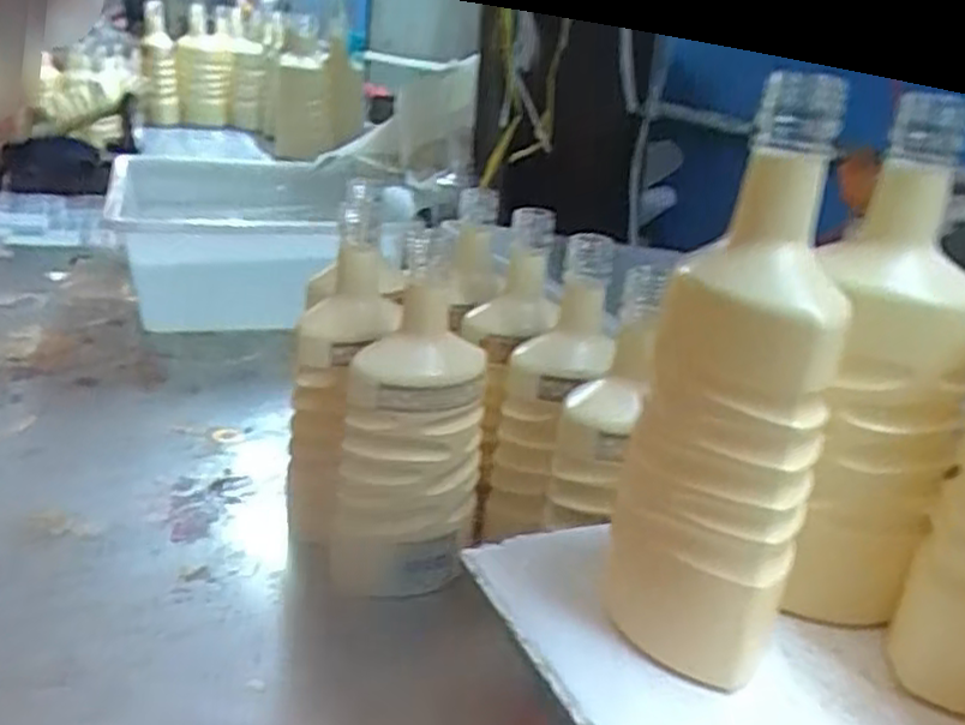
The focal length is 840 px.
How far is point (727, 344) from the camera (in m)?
0.33
